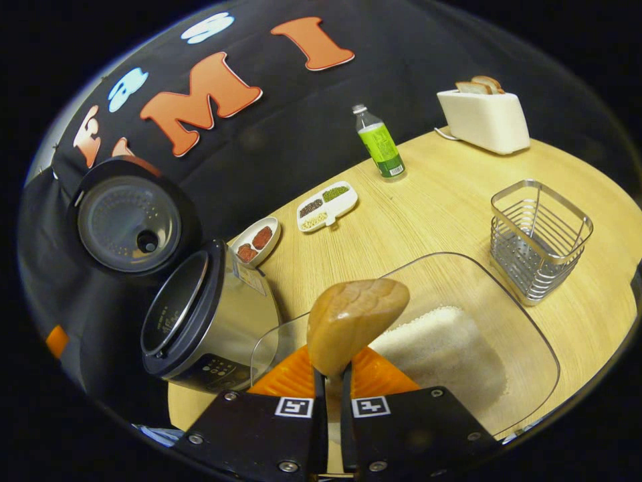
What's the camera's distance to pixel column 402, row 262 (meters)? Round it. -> ~0.29m
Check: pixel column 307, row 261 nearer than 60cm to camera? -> Yep
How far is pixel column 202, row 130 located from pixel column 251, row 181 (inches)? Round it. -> ~11in
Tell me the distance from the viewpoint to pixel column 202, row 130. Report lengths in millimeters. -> ~515mm
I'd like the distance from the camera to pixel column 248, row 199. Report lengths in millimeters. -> ~715mm
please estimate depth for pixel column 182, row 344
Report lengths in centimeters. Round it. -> ~15cm
